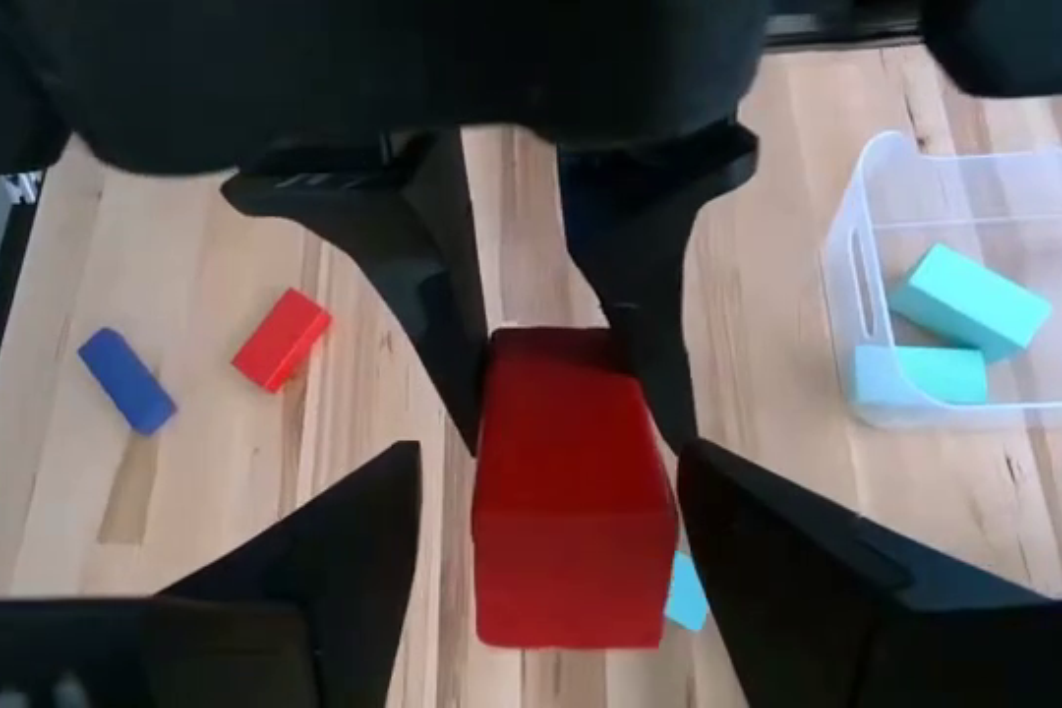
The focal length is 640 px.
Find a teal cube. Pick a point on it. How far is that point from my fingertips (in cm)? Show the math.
Where the fingertips would meet: at (560, 465), depth ≈ 10.9 cm
Teal cube: at (954, 297), depth ≈ 32.4 cm
Ahead = object depth − fingertip depth = 32.4 − 10.9 = 21.5 cm
Right of the fingertips ≈ 22.3 cm
Down from the fingertips ≈ -4.9 cm
Straight-line distance = √(ahead² + right² + down²) = √(21.5² + 22.3² + (-4.9)²) = 31.4 cm
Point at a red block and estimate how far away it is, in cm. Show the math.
Pixel: (575, 518)
Edge pixels: (476, 488), (669, 488)
Apparent size = 669 − 476 = 193 px
Real size ≈ 3.1 cm
Depth = focal length × real size / apparent size = 640 × 3.1 / 193 = 10.3 cm
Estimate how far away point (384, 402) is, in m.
0.384
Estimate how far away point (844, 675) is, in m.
0.064
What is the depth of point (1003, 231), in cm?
36.3
